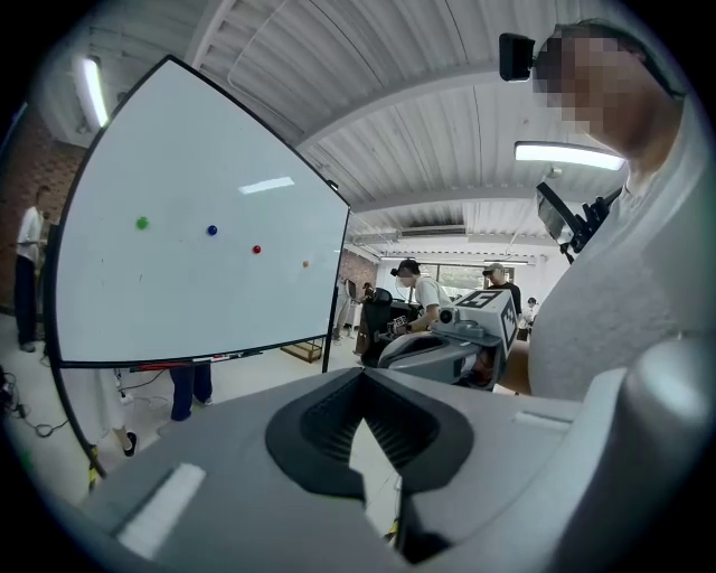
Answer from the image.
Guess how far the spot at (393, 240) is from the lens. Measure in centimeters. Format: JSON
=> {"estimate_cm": 482.6}
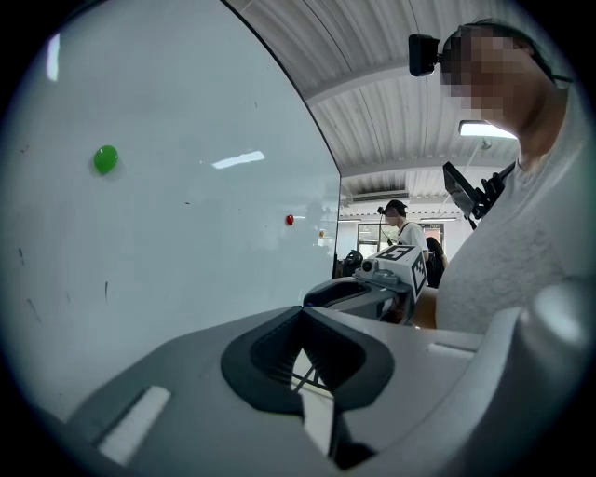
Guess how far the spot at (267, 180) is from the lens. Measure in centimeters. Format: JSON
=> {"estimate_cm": 32.4}
